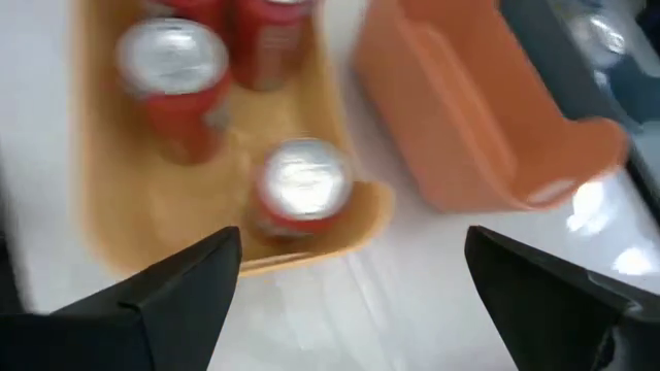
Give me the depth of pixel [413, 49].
0.278 m from the camera.

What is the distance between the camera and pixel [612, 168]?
Close to 0.304 m.

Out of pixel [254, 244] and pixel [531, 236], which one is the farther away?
Pixel [531, 236].

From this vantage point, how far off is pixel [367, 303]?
Its depth is about 0.329 m.

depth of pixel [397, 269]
About 0.347 m.

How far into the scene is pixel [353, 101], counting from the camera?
Estimated at 0.388 m.

